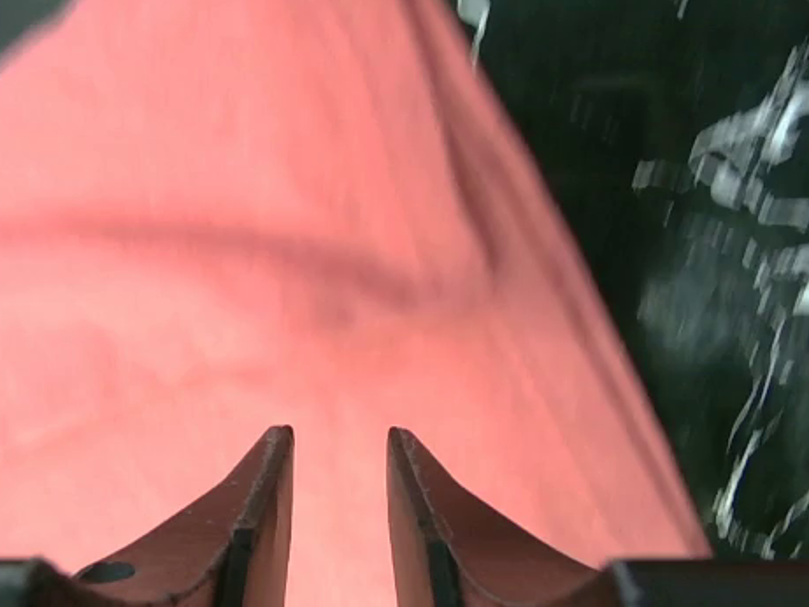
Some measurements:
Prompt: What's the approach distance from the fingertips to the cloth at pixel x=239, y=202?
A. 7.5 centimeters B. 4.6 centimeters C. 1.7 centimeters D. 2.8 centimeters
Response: A

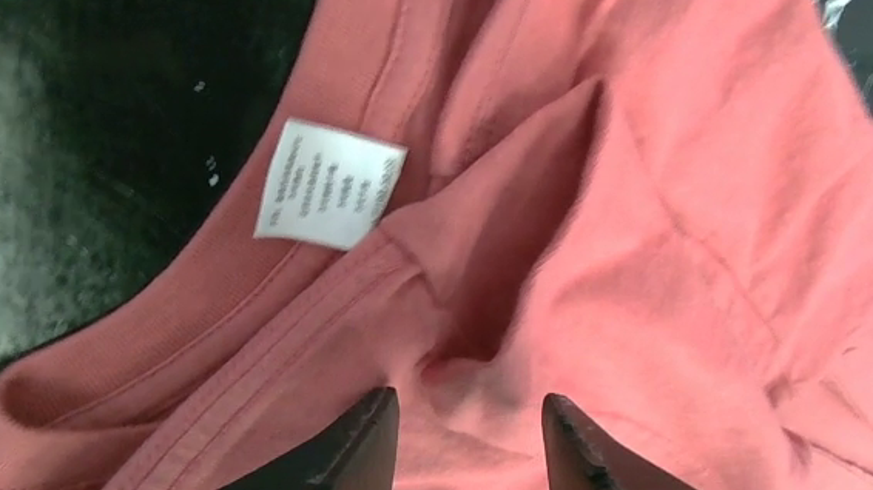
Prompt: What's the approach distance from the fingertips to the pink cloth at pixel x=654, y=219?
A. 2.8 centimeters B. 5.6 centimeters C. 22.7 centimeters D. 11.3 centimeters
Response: B

